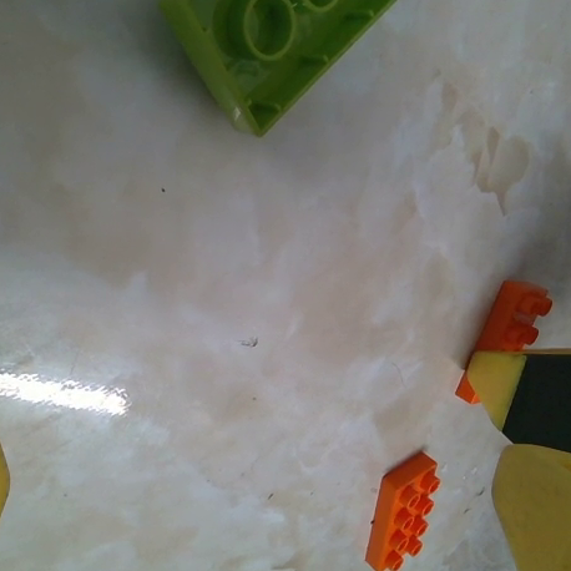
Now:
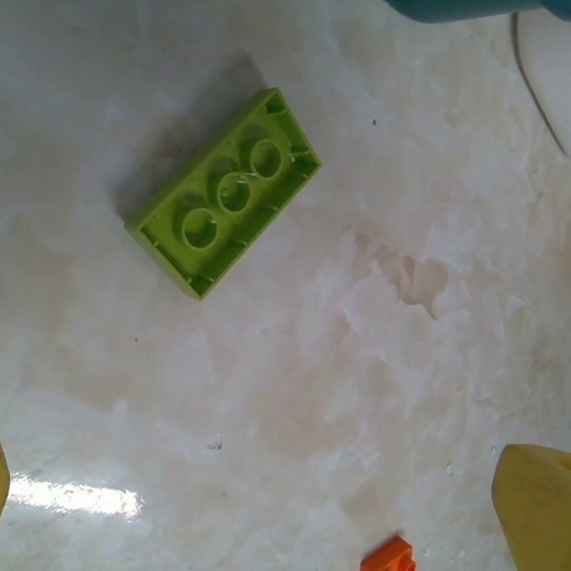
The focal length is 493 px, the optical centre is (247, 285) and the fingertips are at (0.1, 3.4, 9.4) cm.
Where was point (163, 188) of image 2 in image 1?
out of view
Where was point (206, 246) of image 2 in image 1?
[275, 53]
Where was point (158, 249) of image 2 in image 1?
[210, 42]
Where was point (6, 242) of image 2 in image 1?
out of view
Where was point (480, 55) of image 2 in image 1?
out of view
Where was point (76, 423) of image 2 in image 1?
[78, 299]
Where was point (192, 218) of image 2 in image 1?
[259, 4]
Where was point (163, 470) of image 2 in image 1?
[186, 368]
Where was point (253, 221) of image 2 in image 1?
[337, 32]
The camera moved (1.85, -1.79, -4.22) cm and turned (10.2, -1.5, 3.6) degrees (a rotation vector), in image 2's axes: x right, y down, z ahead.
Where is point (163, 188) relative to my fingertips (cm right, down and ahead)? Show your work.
In image 1: out of view, so can't triangulate
Depth by eye ~ 14.3 cm
Right of the camera = (x - centre x) * depth / focal length = (163 - 247) * 14.3 / 493 = -2.4 cm
Down from the camera = (y - centre y) * depth / focal length = (188 - 285) * 14.3 / 493 = -2.8 cm
From the fingertips = (right, down, depth) - fingertips = (-2.4, -2.8, 14.3) - (0.1, 3.4, 9.4) = (-2.5, -6.2, 4.9) cm
Between the fingers? no
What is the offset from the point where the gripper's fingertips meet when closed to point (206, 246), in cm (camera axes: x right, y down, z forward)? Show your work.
In image 1: (275, 53)
Lens distortion: small
Corrected for the turn = (275, 53) rotated by (-10.2, 1.5, -3.6) degrees = (275, 151)
Parallax in y = 151 - 246 = -95 px
Pixels from centre = 151 - 285 = -134 px
Depth = (focal length * move down - pixels from centre * move ahead) / parallax = (493 * (-1.79) - (-134) * (-4.22)) / (-95) = (-882.47 - 565.48) / (-95) = -1447.95 / (-95) = 15.2 cm
Right of the camera = (x - centre x) * depth / focal length = (206 - 247) * 15.2 / 493 = -1.3 cm
Down from the camera = (y - centre y) * depth / focal length = (246 - 285) * 15.2 / 493 = -1.2 cm
From the fingertips = (right, down, depth) - fingertips = (-1.3, -1.2, 15.2) - (0.1, 3.4, 9.4) = (-1.4, -4.6, 5.8) cm
Between the fingers? no
